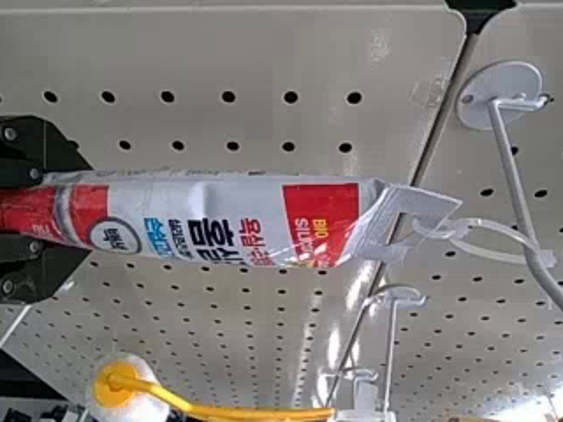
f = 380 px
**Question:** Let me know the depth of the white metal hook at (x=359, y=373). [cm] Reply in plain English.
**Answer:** Approximately 42.0 cm.

